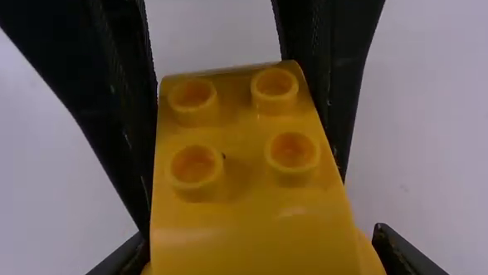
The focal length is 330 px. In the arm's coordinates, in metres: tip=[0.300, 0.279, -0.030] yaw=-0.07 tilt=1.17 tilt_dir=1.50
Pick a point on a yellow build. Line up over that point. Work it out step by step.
Yellow build: at (257, 241)
Where the gripper would land: (268, 244)
Error right in the image ≈ -0.002 m
Error up in the image ≈ -0.014 m
Image right, in the arm's axes = (cos(yaw), sin(yaw)) = (cos(-0.07), sin(-0.07)) = (0.998, -0.070)
Image up, in the arm's axes = (-sin(yaw), cos(yaw)) = (0.070, 0.998)
Move = error right × image right + error up × image up = -0.002 × (0.998, -0.070) + (-0.014) × (0.070, 0.998) = (-0.003, -0.014) m
Target = tip + move = (0.300, 0.279) + (-0.003, -0.014) = (0.297, 0.265) m
Distance to move = √((-0.003)² + (-0.014)²) = 0.014 m
Lined up to begin with (within 0.02 m)? 0.014 < 0.02, so yes
